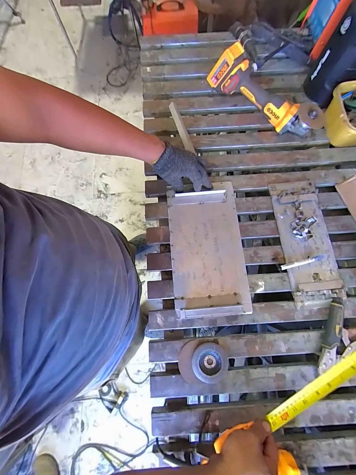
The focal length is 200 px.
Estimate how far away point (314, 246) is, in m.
0.54
